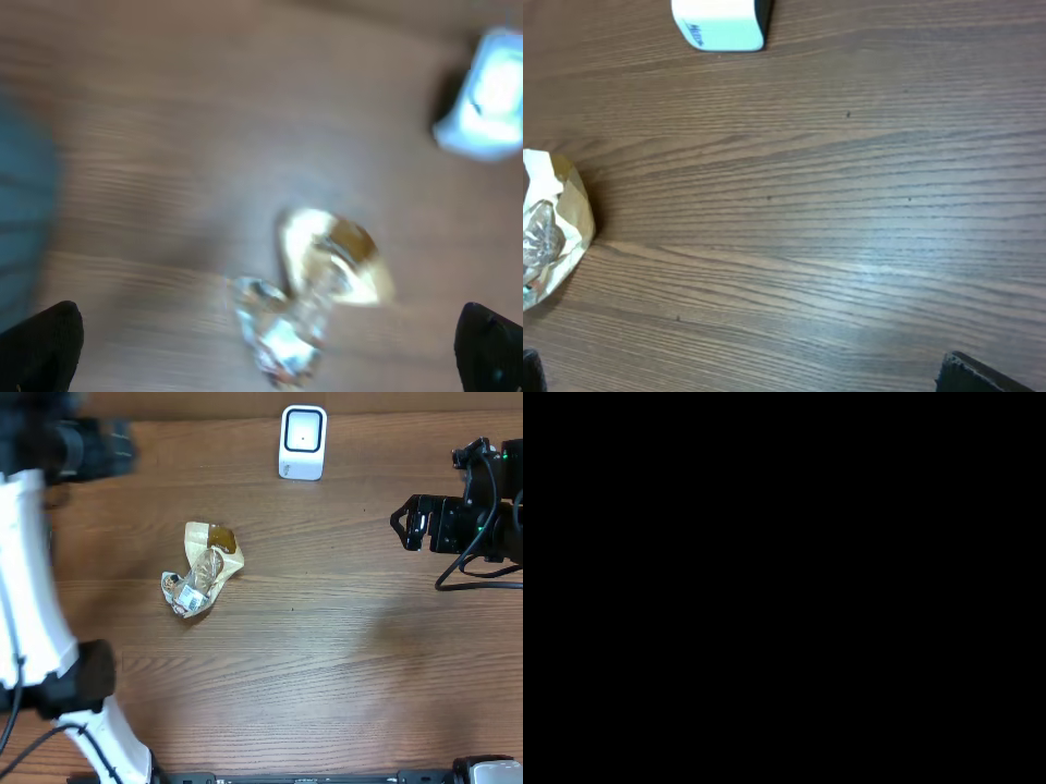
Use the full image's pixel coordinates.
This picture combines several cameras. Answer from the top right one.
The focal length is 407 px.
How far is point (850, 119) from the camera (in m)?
0.378
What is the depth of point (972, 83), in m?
0.343
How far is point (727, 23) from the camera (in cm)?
39.6
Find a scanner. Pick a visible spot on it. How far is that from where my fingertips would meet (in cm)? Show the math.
Where the fingertips would meet: at (737, 373), depth ≈ 9.5 cm
Scanner: at (722, 23), depth ≈ 39.7 cm
Ahead = object depth - fingertip depth = 39.7 - 9.5 = 30.2 cm
Right of the fingertips ≈ -1.5 cm
Down from the fingertips ≈ -23.1 cm
Distance = √(ahead² + right² + down²) = √(30.2² + (-1.5)² + (-23.1)²) = 38.1 cm
